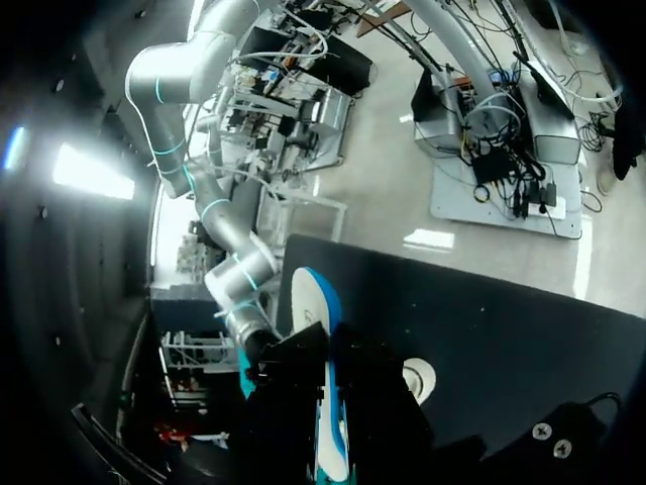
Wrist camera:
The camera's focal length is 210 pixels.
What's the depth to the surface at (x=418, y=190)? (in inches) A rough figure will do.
45 in
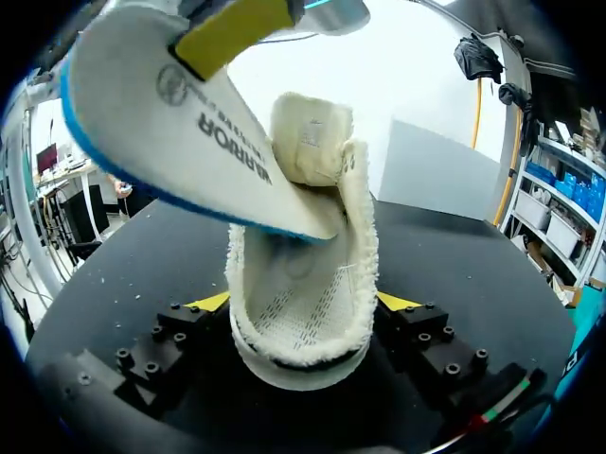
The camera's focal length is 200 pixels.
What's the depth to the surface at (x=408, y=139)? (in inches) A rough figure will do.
10 in
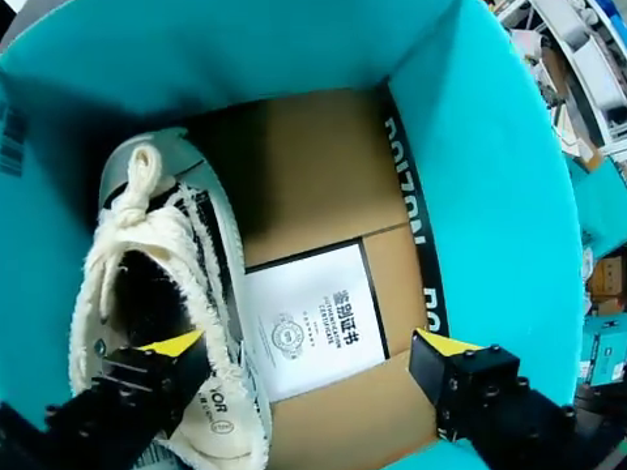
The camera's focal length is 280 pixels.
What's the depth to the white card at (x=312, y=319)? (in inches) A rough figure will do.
9 in
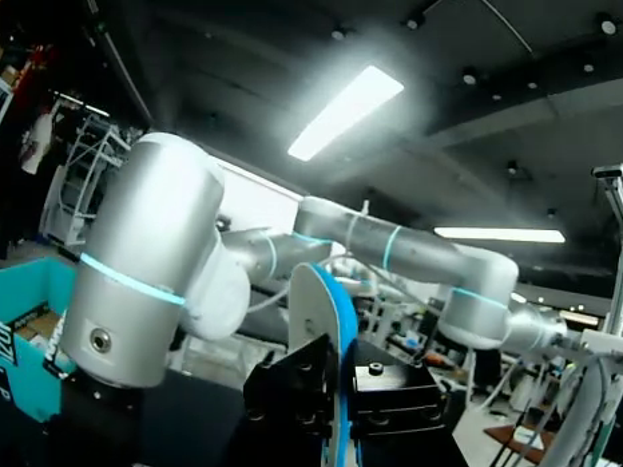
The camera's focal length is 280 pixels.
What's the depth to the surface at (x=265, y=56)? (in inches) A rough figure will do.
95 in
